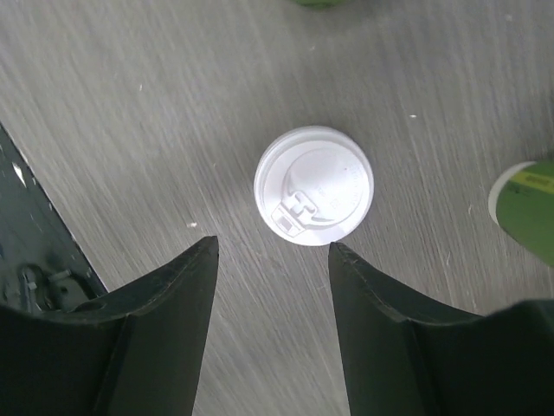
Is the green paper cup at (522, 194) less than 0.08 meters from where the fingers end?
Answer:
No
